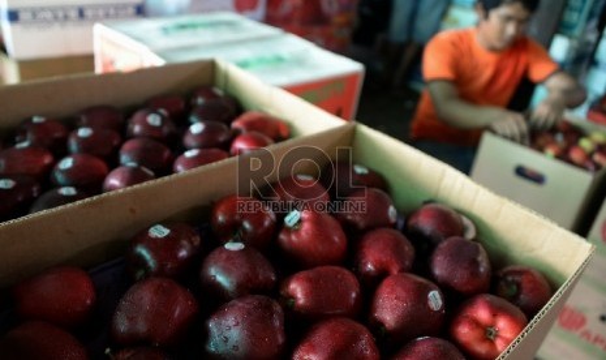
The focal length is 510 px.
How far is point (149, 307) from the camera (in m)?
0.682
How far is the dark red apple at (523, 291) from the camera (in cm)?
84.8
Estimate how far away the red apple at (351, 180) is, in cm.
108.3
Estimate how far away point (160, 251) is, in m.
0.795
